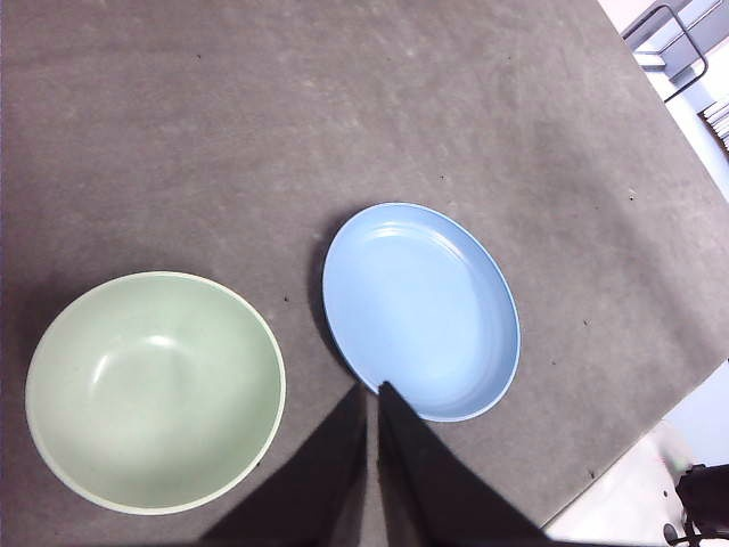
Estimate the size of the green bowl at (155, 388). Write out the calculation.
Actual size ≈ 13.6 cm
Edges: (155, 272), (155, 513)
Size in pixels = 513 - 272 = 241 px
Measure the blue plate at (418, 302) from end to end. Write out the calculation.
Actual size ≈ 20.0 cm
Edges: (359, 212), (482, 412)
Size in pixels = √((482 - 359)² + (412 - 212)²) = 235 px
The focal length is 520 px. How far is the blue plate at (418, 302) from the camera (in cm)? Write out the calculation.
Depth = focal length × actual size / size in pixels = 520 × 20.0 / 235 = 44.3 cm
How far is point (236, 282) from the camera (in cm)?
40.0
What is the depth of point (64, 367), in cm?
29.8
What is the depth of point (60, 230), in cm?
35.5
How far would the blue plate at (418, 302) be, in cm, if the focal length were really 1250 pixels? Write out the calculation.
Depth = focal length × actual size / size in pixels = 1250 × 20.0 / 235 = 106.4 cm
